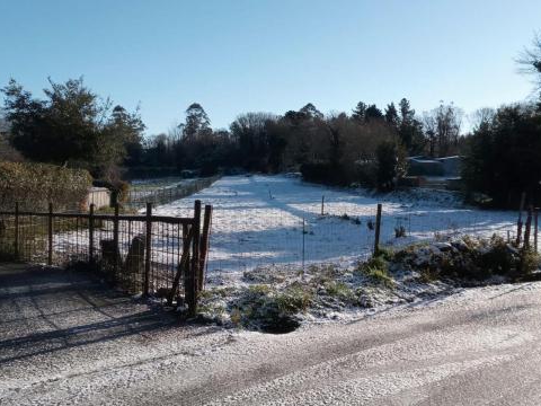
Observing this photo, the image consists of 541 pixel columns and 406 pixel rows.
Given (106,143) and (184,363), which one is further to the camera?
(106,143)

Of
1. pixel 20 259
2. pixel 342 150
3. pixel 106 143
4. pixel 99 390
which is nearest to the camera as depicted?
pixel 99 390

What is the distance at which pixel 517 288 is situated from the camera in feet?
34.6

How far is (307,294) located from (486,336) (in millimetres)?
2790

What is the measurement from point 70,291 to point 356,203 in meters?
27.4

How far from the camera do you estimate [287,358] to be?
646cm

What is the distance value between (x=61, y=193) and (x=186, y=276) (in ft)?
50.5

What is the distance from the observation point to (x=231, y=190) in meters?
49.4

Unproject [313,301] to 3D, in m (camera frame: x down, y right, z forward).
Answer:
(1.57, 0.69, 8.80)

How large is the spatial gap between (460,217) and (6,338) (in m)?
23.1

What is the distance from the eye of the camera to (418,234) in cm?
1915

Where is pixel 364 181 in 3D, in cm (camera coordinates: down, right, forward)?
(-193, 828, 4822)

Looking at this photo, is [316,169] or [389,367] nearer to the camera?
[389,367]

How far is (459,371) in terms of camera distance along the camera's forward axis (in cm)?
594

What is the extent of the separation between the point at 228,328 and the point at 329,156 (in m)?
48.7

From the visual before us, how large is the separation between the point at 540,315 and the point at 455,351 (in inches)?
103

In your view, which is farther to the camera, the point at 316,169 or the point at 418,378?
the point at 316,169

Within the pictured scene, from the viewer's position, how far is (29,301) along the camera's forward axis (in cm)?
936

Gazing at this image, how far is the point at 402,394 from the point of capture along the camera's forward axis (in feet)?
17.6

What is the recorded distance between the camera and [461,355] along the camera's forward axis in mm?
6482

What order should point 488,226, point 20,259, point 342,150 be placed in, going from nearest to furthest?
point 20,259
point 488,226
point 342,150

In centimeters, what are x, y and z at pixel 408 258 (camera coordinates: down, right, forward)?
(116, 287, 1136)

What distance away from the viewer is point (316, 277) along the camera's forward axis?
33.7ft
